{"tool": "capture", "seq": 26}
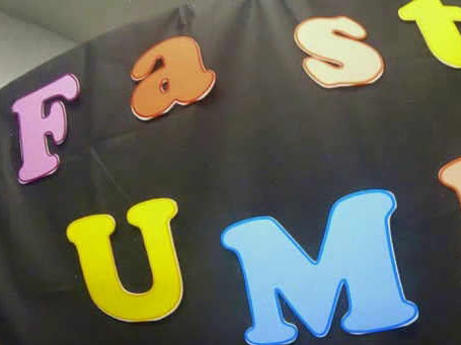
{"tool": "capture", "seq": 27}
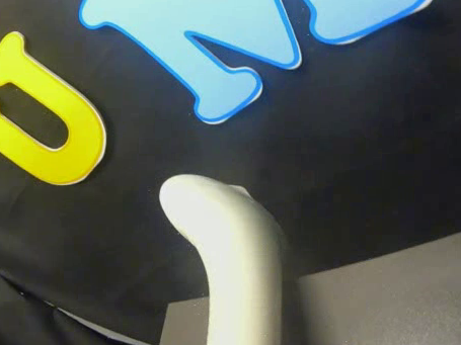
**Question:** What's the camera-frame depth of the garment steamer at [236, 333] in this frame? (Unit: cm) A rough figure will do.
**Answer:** The depth is 12 cm.

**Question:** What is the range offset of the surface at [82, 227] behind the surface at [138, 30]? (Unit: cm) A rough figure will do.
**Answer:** 31 cm behind.

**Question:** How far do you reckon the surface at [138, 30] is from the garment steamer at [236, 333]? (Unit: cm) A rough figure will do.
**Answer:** roughly 42 cm

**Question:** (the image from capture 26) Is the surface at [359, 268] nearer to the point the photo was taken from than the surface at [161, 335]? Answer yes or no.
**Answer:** Yes

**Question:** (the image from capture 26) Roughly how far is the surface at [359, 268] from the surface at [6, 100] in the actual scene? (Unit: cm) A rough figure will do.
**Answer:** About 120 cm, straight-line.

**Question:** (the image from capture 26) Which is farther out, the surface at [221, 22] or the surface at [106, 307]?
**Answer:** the surface at [221, 22]

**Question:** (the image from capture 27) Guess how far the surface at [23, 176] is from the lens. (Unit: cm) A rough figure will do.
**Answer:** Looks like 62 cm.

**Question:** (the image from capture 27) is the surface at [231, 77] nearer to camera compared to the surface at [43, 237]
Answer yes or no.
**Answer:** Yes

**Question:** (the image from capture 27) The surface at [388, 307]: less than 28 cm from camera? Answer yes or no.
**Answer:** Yes

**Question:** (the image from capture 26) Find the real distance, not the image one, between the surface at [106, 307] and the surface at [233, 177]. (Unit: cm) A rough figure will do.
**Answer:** ~47 cm

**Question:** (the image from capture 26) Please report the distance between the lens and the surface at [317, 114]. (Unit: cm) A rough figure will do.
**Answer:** Approximately 65 cm.

